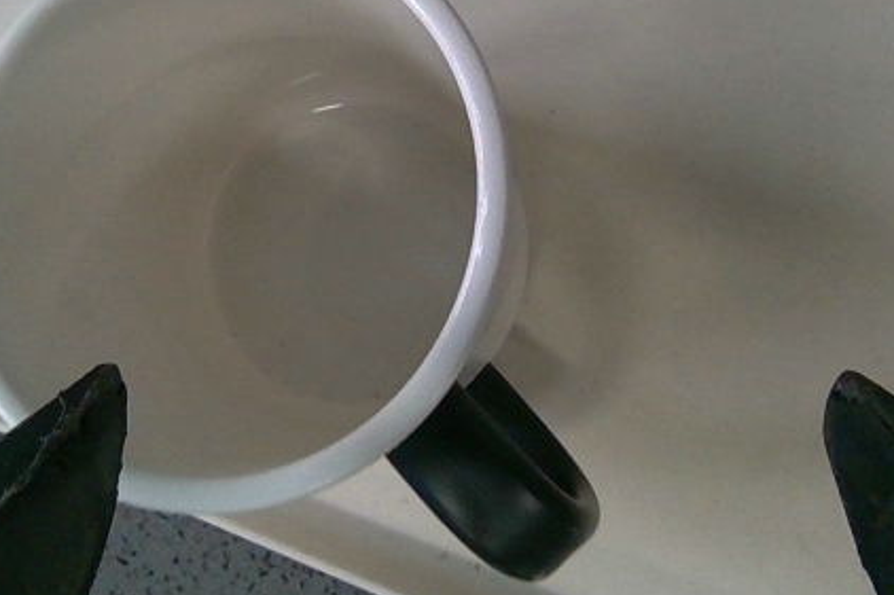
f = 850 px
Seen from the wrist camera, the plate at 746,7 is offset from the fingertips by 7.4 centimeters right.
Moving straight along its axis, the tool tip reaches the level of the empty mug at 225,206 after 11.4 centimeters.
The left-right offset of the empty mug at 225,206 with respect to the end effector is 5.6 centimeters left.
Moving straight along its axis, the tool tip reaches the level of the plate at 746,7 after 12.4 centimeters.
